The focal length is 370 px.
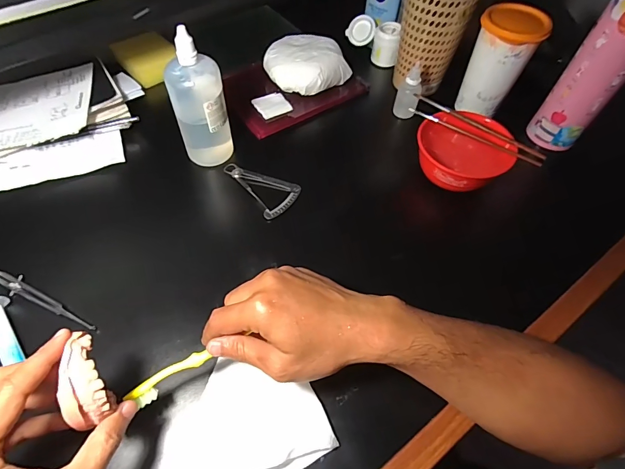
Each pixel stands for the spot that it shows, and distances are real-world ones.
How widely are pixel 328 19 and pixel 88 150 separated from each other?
537 mm

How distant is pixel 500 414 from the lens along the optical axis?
0.28 m

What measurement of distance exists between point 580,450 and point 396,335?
0.16 m

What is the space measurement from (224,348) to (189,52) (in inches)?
11.61

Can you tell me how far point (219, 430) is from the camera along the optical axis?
30.3 cm

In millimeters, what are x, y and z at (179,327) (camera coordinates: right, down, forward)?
(-132, 92, 354)

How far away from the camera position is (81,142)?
480 mm

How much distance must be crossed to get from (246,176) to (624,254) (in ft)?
1.43

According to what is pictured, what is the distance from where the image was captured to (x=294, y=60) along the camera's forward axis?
0.53 m

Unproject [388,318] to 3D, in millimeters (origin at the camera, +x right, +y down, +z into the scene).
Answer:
(56, 63, 275)

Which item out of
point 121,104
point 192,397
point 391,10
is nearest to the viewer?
point 192,397

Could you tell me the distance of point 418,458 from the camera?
0.30 m

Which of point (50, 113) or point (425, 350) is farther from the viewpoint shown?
point (50, 113)

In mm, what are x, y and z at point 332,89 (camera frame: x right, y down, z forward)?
(29, -220, 575)

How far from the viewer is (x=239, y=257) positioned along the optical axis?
397 millimetres

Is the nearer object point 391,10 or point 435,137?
point 435,137

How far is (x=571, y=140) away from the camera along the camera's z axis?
503mm

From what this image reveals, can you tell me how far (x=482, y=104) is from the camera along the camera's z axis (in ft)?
1.73

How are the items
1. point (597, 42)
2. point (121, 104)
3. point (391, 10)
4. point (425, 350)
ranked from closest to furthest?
1. point (425, 350)
2. point (597, 42)
3. point (121, 104)
4. point (391, 10)

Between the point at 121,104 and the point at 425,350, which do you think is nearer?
the point at 425,350

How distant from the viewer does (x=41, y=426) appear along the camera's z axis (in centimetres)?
25.2

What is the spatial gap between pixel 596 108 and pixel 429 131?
0.620 feet

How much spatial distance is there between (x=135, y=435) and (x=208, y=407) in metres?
0.06
